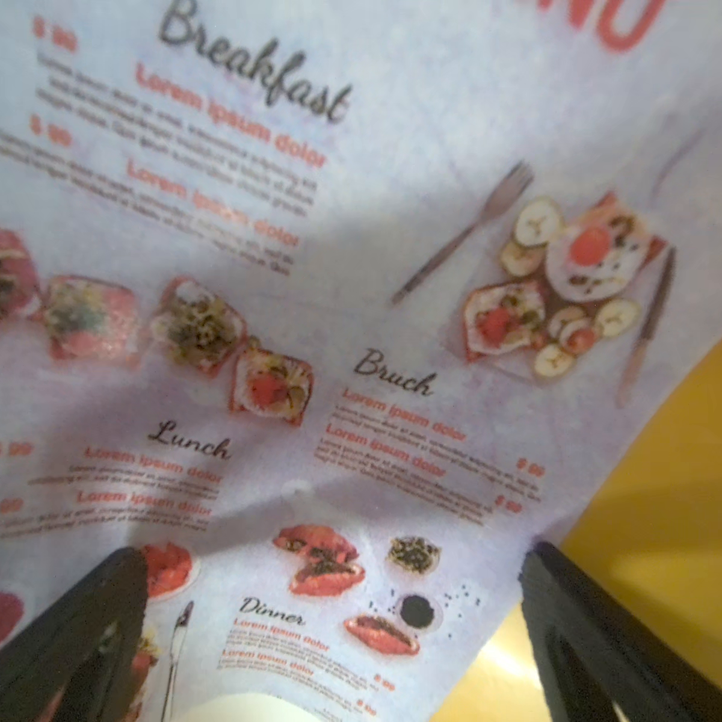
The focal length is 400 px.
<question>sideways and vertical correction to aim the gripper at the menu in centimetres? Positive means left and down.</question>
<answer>0.2, -6.6</answer>
